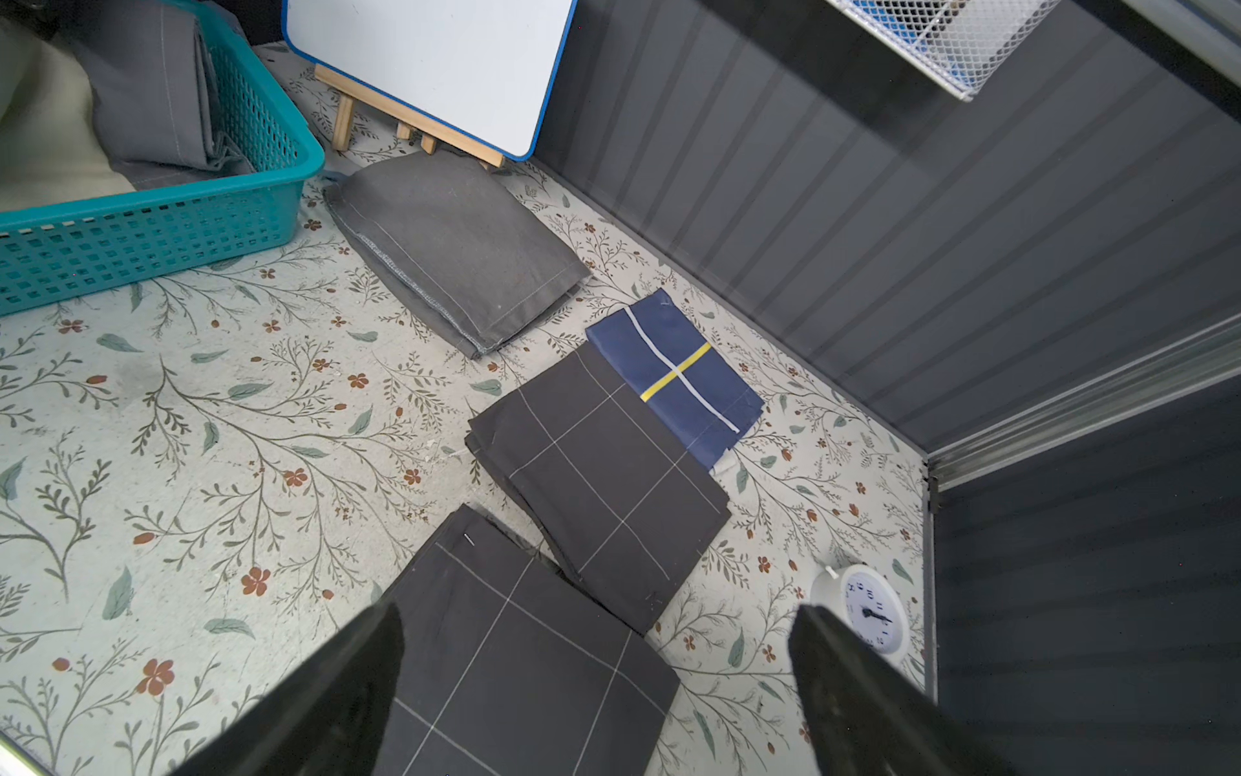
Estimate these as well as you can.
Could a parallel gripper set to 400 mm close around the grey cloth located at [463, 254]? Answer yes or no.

yes

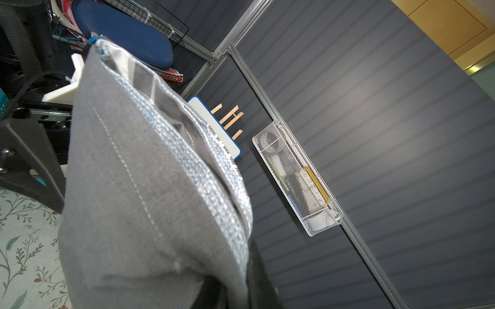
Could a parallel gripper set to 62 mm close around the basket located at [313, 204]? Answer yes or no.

no

